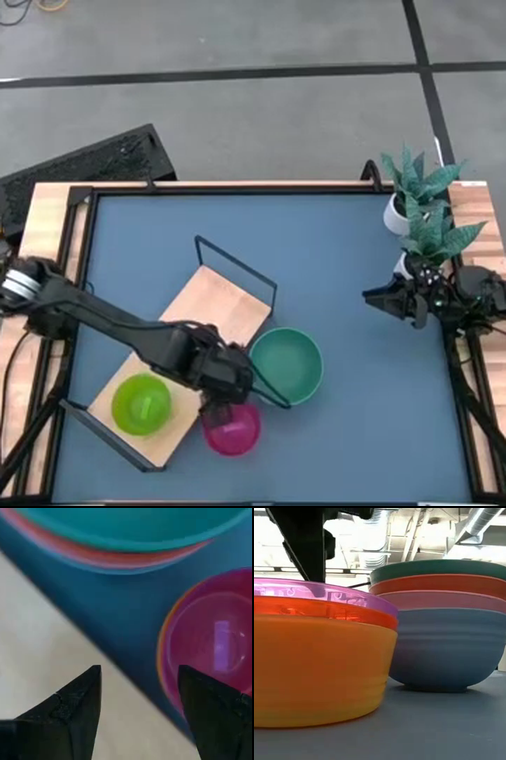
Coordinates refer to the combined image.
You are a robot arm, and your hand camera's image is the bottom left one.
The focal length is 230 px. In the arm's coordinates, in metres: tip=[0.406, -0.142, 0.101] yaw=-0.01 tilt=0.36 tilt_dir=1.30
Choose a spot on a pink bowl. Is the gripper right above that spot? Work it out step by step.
Pink bowl: at (244, 641)
Going straight down, the gripper lands at: (121, 658)
Gap right in the picture ≈ 0.097 m
Gap up in the picture ≈ 0.014 m
Picture right, in the arm's axes = (cos(yaw), sin(yaw)) = (cos(-0.01), sin(-0.01)) = (1.000, -0.010)
Picture up, in the arm's axes = (-sin(yaw), cos(yaw)) = (0.010, 1.000)
Move = gap right · picture right + gap up · picture up = 0.097 · (1.000, -0.010) + 0.014 · (0.010, 1.000) = (0.097, 0.013) m
Goal = tip + move = (0.406, -0.142) + (0.097, 0.013) = (0.503, -0.129) m
Length of the move = √(0.097² + 0.013²) = 0.098 m
Lined up (within 0.02 m)? 0.098 ≥ 0.02, so no
